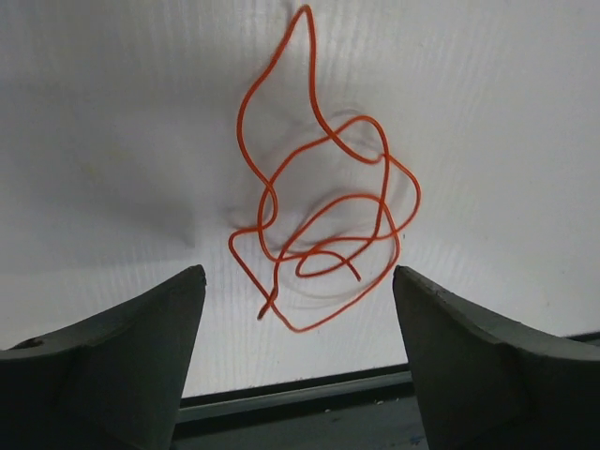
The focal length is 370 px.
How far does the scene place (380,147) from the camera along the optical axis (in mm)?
151

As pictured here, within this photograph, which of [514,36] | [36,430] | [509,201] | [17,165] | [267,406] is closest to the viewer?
[36,430]

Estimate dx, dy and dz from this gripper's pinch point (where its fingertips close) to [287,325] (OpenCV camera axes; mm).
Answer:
(-6, 33, 47)

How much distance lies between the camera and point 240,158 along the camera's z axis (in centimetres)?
13.8

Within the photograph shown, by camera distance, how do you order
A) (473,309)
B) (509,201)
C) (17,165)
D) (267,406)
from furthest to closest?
1. (267,406)
2. (509,201)
3. (17,165)
4. (473,309)

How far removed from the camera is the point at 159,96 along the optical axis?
118 millimetres

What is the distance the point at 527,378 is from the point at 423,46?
0.116 meters

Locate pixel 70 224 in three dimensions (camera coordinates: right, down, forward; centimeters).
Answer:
(-8.5, -0.2, 13.4)

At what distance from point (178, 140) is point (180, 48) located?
3.0 centimetres

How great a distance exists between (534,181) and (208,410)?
0.728ft

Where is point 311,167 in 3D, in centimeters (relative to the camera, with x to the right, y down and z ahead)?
(0.4, -2.6, 14.8)

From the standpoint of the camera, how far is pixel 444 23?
13.0 centimetres

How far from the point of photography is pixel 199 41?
0.371ft

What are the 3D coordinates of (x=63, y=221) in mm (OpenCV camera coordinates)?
(-87, -3, 133)

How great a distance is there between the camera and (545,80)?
0.155 meters

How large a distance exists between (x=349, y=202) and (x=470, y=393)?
9.5 centimetres

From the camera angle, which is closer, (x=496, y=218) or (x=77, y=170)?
(x=77, y=170)

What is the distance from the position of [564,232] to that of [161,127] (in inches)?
9.02

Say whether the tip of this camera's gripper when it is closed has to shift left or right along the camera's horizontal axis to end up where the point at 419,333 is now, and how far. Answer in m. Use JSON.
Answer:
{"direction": "right", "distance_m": 0.040}

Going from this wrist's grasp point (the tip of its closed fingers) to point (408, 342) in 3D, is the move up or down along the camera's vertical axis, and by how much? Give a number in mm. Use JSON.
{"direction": "down", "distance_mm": 23}

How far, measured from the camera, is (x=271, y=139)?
13.7cm

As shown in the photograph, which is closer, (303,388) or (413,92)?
(413,92)

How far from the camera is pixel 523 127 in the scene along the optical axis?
166 mm

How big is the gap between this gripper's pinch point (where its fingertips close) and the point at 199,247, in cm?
4.3

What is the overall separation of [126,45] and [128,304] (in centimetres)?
7.6

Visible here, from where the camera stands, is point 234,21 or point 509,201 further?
point 509,201

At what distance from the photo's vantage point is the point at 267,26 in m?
0.116
